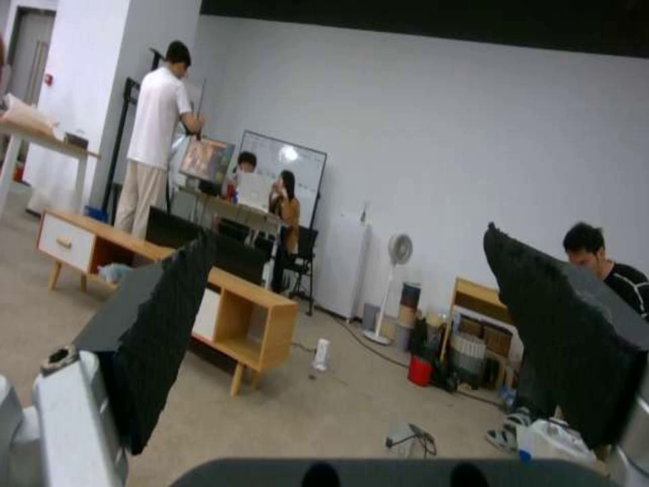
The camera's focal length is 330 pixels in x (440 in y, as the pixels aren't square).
more distant of the pedestal fan near (400, 249) / the monitor near (204, 160): pedestal fan
the monitor near (204, 160) / the pedestal fan near (400, 249) distance (metres): 2.3
depth to pixel (369, 289) (metres): 4.5
